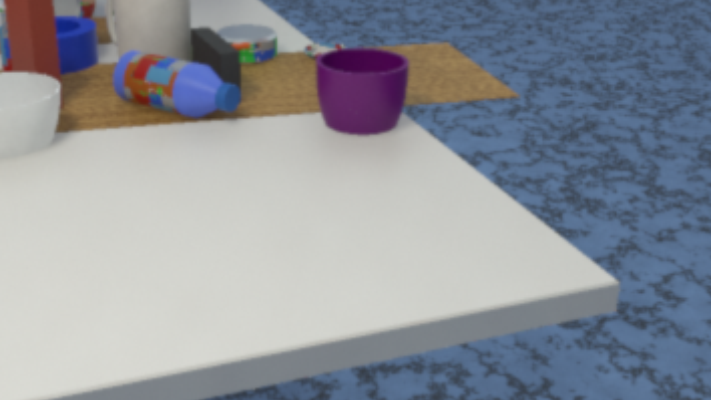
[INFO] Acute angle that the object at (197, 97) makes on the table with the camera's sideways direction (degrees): 29
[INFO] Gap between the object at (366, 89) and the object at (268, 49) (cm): 20
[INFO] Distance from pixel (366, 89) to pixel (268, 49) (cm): 30
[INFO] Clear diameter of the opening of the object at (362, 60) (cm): 9
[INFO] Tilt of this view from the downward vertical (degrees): 64
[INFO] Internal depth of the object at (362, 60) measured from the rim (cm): 7
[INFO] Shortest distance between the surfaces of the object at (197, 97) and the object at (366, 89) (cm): 8
